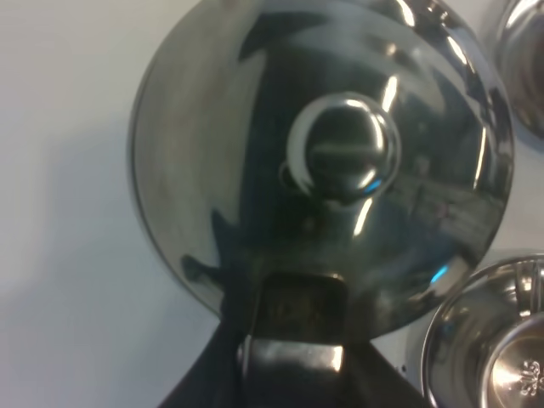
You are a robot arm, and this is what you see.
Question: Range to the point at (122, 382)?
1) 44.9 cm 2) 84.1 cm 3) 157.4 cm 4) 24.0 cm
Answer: 4

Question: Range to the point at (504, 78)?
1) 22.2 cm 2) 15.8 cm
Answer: 1

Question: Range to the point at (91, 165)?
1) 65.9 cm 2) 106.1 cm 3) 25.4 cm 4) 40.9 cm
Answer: 3

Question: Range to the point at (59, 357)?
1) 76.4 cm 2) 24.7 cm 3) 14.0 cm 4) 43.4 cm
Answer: 2

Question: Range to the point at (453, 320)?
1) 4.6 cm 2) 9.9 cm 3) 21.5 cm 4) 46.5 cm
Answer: 3

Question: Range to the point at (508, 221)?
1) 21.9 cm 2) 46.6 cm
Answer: 1

